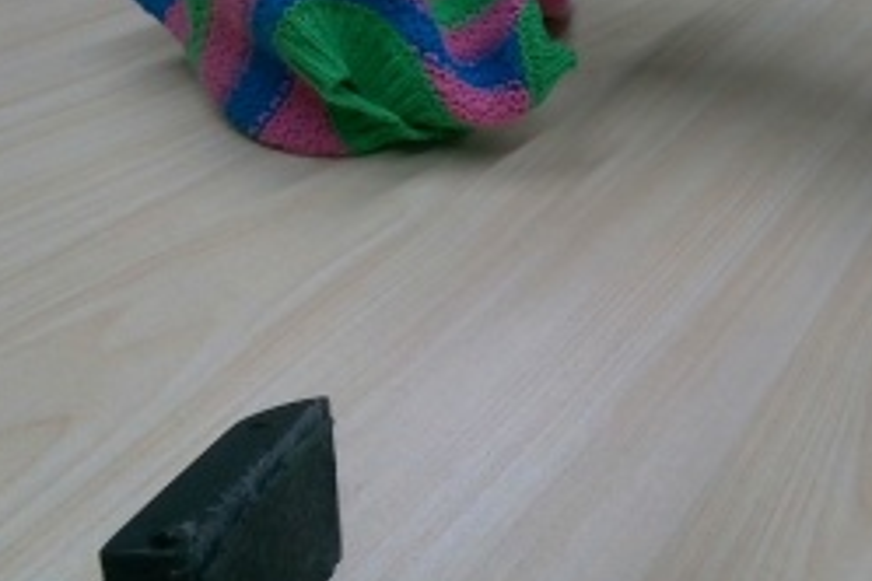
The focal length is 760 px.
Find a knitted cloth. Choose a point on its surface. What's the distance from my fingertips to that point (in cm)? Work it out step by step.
Where the fingertips would meet: at (618, 439), depth ≈ 11.2 cm
Knitted cloth: at (351, 64), depth ≈ 23.1 cm
Forward = object depth − fingertip depth = 23.1 − 11.2 = 11.9 cm
Right of the fingertips ≈ -7.0 cm
Down from the fingertips ≈ -10.7 cm
Straight-line distance = √(forward² + right² + down²) = √(11.9² + (-7.0)² + (-10.7)²) = 17.5 cm
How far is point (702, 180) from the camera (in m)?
0.27
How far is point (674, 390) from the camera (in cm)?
20.6
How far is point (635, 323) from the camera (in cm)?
22.1
